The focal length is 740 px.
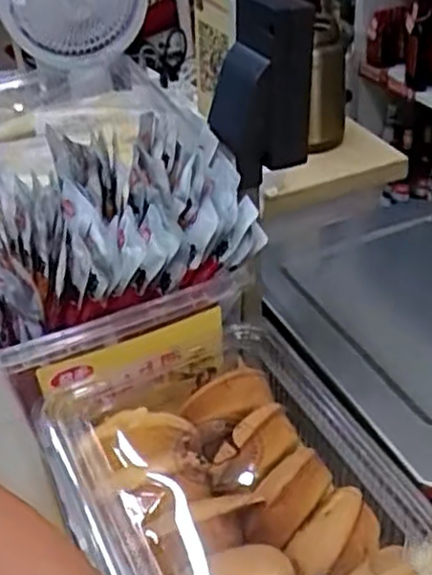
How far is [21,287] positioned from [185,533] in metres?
0.20

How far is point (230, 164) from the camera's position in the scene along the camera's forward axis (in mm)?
571

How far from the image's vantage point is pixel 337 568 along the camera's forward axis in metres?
0.41

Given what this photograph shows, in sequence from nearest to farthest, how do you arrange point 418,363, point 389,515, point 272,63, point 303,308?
point 389,515 < point 272,63 < point 303,308 < point 418,363

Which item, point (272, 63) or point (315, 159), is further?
point (315, 159)

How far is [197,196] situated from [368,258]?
0.48 metres

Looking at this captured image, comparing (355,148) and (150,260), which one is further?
(355,148)

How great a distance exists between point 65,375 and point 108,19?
2.094 feet

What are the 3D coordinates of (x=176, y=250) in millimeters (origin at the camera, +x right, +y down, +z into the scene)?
(-26, -24, 490)

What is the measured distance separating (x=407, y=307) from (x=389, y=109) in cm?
142.9

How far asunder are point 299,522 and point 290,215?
522 mm

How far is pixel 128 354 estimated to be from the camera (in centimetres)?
51.4

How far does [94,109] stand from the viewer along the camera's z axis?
2.769 feet

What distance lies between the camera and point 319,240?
88.8cm

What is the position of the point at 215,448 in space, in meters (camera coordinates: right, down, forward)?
(0.000, 0.098, 0.447)

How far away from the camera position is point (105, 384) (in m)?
0.51

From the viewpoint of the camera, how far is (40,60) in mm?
1043

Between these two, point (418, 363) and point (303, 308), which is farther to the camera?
point (418, 363)

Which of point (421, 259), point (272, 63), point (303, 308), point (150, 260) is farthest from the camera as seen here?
point (421, 259)

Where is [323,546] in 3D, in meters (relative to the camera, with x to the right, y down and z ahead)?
(0.063, 0.151, 0.428)

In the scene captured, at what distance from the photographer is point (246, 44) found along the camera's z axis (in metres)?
0.59

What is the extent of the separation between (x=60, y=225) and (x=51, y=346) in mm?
99

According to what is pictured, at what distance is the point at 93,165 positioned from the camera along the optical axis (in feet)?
1.78
